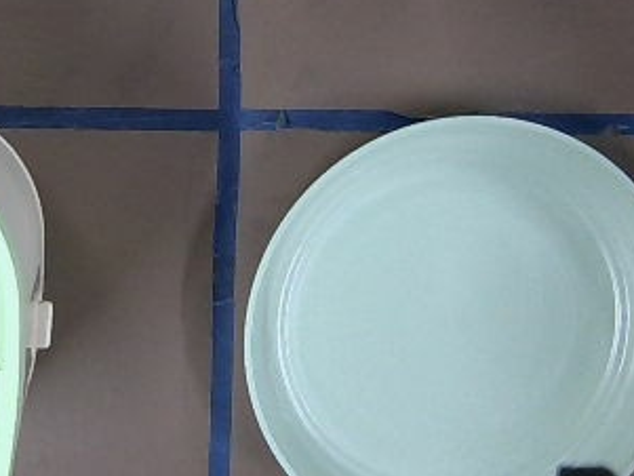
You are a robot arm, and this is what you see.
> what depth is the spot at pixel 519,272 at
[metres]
0.471 m
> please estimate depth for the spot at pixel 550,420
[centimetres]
48.8 cm
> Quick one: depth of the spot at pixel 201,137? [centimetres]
43.9 cm
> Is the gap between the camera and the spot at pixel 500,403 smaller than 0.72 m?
yes
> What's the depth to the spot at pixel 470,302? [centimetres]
47.0 cm
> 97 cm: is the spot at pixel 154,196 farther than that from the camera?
no
